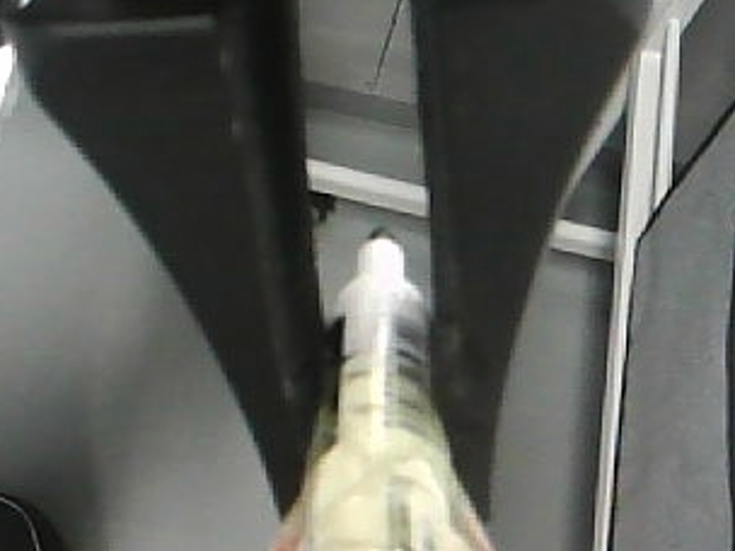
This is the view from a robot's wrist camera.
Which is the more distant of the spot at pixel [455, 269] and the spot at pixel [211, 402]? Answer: The spot at pixel [211, 402].
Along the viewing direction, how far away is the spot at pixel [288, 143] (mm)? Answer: Around 129 millimeters.
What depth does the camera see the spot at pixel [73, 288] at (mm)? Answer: Around 1181 millimeters.
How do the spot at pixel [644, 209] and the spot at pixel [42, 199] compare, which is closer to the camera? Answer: The spot at pixel [644, 209].
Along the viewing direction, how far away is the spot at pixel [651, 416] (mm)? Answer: Around 670 millimeters.
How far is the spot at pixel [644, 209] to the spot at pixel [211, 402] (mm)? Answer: Around 500 millimeters.
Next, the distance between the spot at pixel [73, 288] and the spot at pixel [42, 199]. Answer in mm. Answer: Around 106 millimeters.
